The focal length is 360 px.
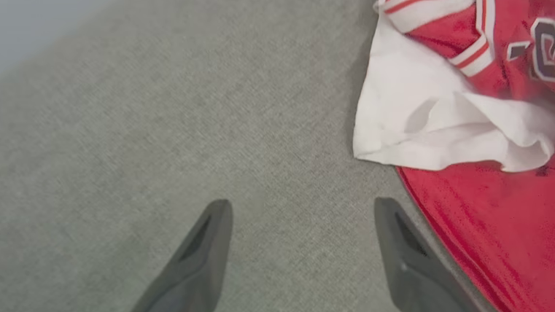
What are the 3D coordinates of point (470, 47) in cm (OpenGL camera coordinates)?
(12.0, 6.8, -21.2)

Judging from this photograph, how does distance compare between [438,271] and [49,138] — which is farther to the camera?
[49,138]

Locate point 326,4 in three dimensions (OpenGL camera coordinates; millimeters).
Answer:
(38, 118, -274)

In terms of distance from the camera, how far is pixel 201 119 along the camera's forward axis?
23.2 cm

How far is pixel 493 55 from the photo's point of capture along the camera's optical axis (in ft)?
0.692

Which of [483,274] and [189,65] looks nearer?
[483,274]

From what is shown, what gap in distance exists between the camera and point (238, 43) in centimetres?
25.9

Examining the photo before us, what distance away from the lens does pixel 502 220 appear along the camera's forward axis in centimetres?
19.4

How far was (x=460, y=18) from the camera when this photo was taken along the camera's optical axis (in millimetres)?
226

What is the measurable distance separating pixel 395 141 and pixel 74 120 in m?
0.203

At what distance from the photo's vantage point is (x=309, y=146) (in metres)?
0.222

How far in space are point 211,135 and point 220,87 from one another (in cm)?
3.7

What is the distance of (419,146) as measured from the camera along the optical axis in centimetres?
20.9

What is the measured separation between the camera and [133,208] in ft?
0.690

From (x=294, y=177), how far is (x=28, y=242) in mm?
151

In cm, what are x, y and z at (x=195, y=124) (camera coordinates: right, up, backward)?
(-5.2, 2.0, -23.1)

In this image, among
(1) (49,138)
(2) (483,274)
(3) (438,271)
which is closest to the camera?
(3) (438,271)

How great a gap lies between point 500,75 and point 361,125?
0.093 meters

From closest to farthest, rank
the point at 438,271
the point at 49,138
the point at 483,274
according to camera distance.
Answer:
the point at 438,271 < the point at 483,274 < the point at 49,138

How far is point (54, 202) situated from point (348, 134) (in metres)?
0.178

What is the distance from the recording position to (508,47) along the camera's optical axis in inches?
8.33

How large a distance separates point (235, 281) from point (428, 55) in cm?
18.1
